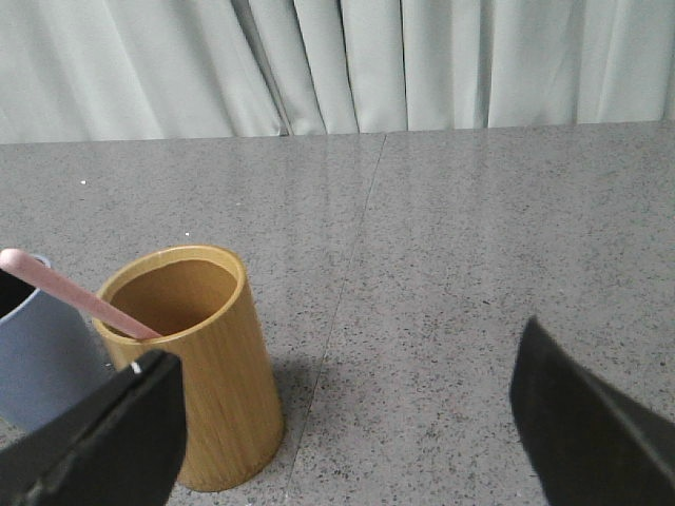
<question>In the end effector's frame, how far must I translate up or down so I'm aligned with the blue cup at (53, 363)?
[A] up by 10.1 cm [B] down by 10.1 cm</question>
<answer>B</answer>
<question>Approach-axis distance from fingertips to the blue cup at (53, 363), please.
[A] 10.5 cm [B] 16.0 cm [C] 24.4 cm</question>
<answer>B</answer>
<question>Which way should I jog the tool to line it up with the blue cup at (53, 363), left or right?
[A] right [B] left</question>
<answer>B</answer>
